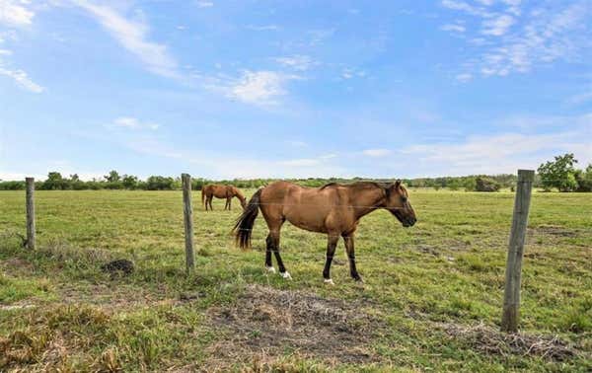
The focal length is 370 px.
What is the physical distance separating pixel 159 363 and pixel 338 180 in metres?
4.37

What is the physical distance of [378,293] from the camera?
16.7 ft

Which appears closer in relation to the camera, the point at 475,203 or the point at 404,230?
the point at 404,230

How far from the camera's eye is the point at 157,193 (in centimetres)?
3997

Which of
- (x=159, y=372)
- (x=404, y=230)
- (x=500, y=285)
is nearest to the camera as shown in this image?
(x=159, y=372)

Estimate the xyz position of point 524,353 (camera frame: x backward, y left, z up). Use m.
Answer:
(-3.27, -2.03, -1.49)

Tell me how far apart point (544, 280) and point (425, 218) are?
855 centimetres

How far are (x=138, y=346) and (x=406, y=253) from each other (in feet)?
20.0

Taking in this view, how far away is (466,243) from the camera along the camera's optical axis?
366 inches

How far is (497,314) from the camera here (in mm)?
4410

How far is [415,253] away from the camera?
8.02 meters

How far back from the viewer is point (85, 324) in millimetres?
3701

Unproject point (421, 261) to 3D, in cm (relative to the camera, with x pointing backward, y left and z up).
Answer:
(-732, -251, -149)

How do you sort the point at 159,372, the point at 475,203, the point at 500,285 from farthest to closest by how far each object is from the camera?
the point at 475,203 → the point at 500,285 → the point at 159,372

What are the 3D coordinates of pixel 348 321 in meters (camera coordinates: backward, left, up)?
(-3.95, -0.57, -1.45)

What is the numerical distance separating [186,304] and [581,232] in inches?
445

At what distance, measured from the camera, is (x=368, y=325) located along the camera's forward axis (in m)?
3.90

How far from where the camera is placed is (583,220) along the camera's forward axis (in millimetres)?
12508

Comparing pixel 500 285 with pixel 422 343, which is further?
pixel 500 285

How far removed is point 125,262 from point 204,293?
1.92 meters

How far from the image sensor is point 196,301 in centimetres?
457

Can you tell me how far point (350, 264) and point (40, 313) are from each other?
13.3 ft

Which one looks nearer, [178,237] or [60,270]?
[60,270]
